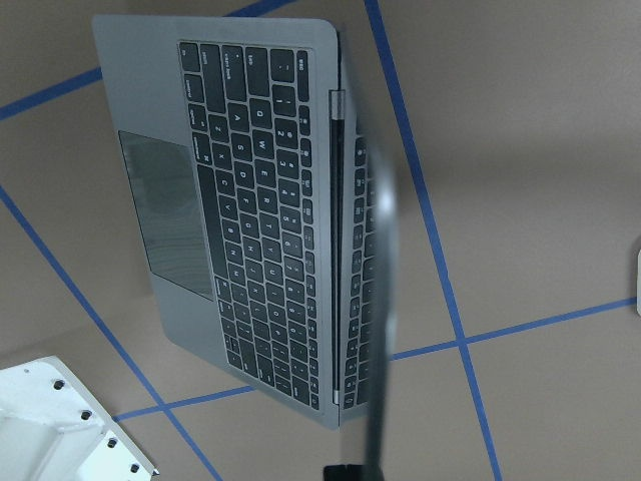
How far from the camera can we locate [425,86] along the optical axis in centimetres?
39.5

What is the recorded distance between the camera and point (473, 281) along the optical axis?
1.622 feet

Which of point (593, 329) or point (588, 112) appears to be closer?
point (588, 112)

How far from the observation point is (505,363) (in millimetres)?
554

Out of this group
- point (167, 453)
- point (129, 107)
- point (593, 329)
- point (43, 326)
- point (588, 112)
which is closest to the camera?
point (129, 107)

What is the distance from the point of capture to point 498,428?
0.62 m

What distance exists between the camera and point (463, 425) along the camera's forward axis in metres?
0.62

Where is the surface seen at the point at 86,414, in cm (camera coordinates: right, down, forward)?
(-31.2, 22.9, 61.8)

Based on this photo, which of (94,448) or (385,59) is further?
(94,448)

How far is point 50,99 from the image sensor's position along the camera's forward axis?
1.363 feet

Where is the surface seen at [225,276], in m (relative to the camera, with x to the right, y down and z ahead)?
(-0.077, 0.027, 0.376)

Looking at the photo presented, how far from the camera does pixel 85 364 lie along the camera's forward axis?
58.6 centimetres

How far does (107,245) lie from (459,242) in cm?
36.6

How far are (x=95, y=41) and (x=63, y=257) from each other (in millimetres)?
243

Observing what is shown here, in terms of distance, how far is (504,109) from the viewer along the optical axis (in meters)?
0.40

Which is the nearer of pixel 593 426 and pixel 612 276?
pixel 612 276

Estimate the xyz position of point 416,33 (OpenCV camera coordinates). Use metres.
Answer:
(0.077, -0.168, 0.374)

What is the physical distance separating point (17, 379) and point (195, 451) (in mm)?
255

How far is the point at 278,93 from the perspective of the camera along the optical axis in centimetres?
26.9

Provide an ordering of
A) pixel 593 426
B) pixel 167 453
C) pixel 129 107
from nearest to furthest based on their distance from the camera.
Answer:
pixel 129 107
pixel 593 426
pixel 167 453

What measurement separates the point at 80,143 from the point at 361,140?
0.969 ft

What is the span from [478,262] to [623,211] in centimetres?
14.2
